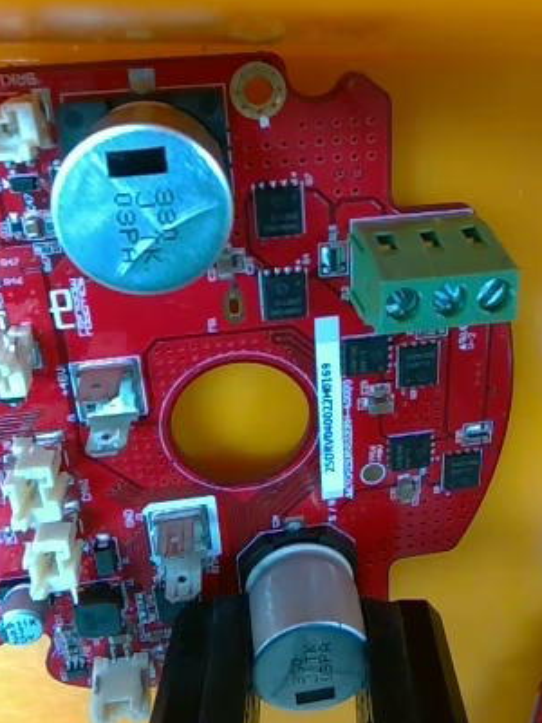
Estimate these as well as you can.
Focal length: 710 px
Along the viewing direction, how far away is the circuit board seen at (420, 432) (cm)?
10.0
which is deeper the spot at pixel (65, 208) or the spot at pixel (497, 366)
spot at pixel (497, 366)
Let me know the depth of the spot at pixel (118, 443). Use cm.
9.6
Could you estimate how far the spot at pixel (4, 18) is from the camera (cm)?
7.9
Tell me the depth offset from the spot at pixel (382, 131) to the spot at pixel (373, 586). Use cm.
3.1
how far the spot at pixel (382, 131) from the circuit board seen at (420, 432)
Use cm.
4.2
Given 20 centimetres, is the spot at pixel (199, 593) nearer the camera than that? (Y/N)
Y
What's the 3D distance the spot at pixel (118, 443) to the spot at pixel (199, 593) (cm)?
2.7
